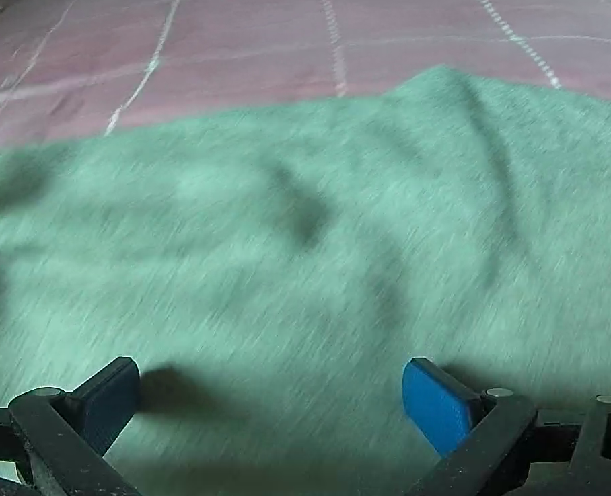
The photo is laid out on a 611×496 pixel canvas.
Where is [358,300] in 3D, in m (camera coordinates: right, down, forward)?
(0.019, 0.019, 0.181)

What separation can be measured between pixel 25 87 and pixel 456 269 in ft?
1.347

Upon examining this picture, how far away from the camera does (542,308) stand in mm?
170

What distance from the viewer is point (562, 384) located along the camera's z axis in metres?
0.146

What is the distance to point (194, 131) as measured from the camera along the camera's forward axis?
25.9cm

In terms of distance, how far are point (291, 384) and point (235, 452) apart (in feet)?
0.095

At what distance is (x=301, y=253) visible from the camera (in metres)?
0.197

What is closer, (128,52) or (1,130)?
(1,130)

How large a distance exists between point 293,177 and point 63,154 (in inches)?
5.10

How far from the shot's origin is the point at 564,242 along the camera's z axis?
0.192 meters

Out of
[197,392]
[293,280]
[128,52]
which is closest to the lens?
[197,392]

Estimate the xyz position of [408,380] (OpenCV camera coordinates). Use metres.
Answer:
(0.030, 0.038, 0.138)

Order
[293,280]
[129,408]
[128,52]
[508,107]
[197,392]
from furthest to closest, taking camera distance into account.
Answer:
[128,52] → [508,107] → [293,280] → [197,392] → [129,408]

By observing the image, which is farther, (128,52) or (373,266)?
(128,52)

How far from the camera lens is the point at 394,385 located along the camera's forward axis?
0.155 metres

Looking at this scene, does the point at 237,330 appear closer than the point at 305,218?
Yes

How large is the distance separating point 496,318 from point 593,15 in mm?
401

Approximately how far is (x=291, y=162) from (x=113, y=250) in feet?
0.299

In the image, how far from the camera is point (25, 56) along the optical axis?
0.451 m

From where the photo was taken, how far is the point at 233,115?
0.887 ft

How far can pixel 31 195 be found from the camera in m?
0.217

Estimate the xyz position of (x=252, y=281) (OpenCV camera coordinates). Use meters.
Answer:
(-0.020, 0.012, 0.188)

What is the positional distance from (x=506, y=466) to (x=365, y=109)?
8.46 inches
